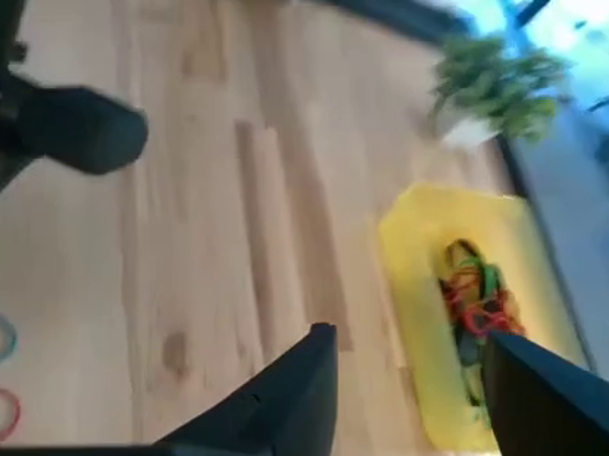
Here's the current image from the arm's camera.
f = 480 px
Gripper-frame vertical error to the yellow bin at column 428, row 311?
It's 13.9 centimetres down.
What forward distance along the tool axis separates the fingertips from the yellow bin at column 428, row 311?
The yellow bin at column 428, row 311: 29.1 centimetres.
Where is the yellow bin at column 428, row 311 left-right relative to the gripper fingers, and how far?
Best guess: 3.8 centimetres right.
